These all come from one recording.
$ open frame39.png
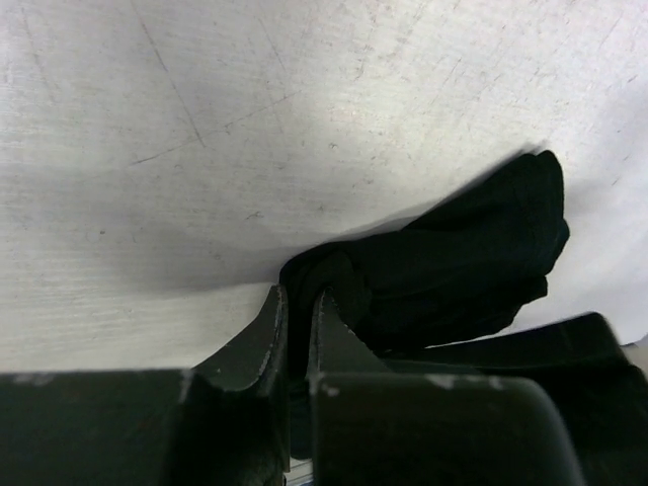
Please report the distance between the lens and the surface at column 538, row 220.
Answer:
roughly 18.5 cm
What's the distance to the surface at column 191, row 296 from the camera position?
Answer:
roughly 14.7 cm
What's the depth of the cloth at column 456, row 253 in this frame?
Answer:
roughly 17.7 cm
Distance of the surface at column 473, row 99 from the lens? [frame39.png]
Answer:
roughly 13.9 cm
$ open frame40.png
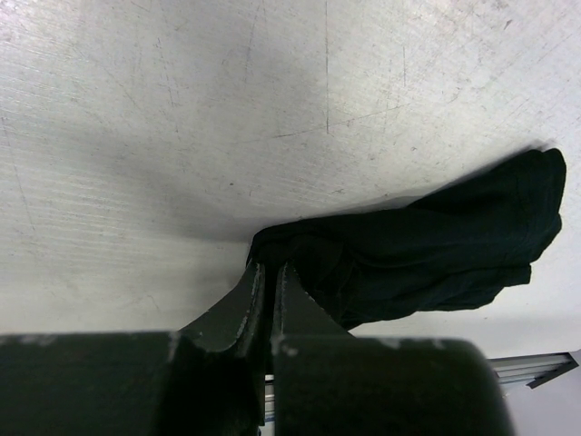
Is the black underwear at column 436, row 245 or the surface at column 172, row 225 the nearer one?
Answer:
the surface at column 172, row 225
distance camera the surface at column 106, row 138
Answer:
roughly 10.6 cm
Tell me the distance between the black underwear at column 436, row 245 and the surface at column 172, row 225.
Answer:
roughly 12.8 cm
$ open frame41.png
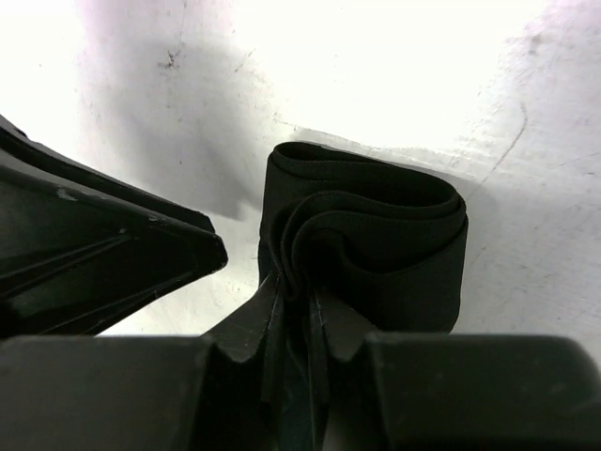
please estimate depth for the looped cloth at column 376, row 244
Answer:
roughly 11.5 cm
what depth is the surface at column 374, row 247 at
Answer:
roughly 11.6 cm
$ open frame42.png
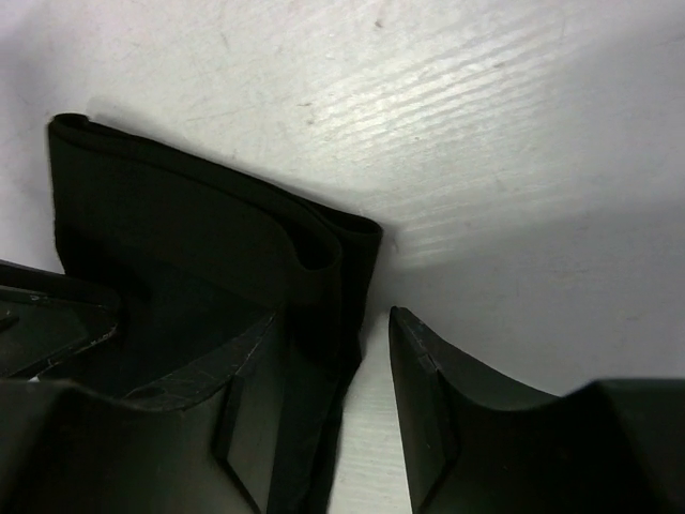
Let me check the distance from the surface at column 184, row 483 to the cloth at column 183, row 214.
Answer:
roughly 12.8 cm
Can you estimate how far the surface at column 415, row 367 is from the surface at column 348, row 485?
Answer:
roughly 12.3 cm
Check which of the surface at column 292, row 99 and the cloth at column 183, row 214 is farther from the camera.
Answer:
the cloth at column 183, row 214
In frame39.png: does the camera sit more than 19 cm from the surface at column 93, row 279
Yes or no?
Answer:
no
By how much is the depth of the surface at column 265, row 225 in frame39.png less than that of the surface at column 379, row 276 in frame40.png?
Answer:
5.0 cm
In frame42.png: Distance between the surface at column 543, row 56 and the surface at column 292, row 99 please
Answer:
roughly 7.7 cm
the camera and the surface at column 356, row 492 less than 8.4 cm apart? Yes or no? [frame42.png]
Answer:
no
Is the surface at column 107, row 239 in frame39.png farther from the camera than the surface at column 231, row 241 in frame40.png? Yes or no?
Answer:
no
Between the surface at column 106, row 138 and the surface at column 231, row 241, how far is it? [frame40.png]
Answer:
roughly 6.5 cm
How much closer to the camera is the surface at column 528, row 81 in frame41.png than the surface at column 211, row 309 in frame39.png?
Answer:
5.5 cm
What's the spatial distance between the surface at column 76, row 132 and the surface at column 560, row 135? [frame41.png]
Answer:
roughly 23.9 cm
